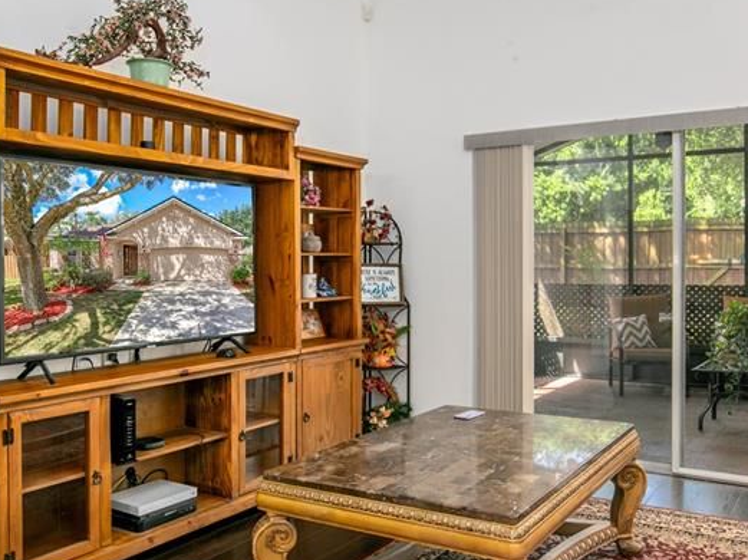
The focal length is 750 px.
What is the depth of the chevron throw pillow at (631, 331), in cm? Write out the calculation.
Edge pixels: (612, 344), (656, 344)
Actual size ≈ 26.0 cm
Size in pixels = 656 - 612 = 44 px
Depth = focal length · actual size / size in pixels = 750 · 26.0 / 44 = 443.2 cm
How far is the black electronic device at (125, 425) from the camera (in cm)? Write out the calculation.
Edge pixels: (124, 394), (123, 464)
Actual size ≈ 29.0 cm
Size in pixels = √((124 - 123)² + (464 - 394)²) = 70 px
Depth = focal length · actual size / size in pixels = 750 · 29.0 / 70 = 310.7 cm
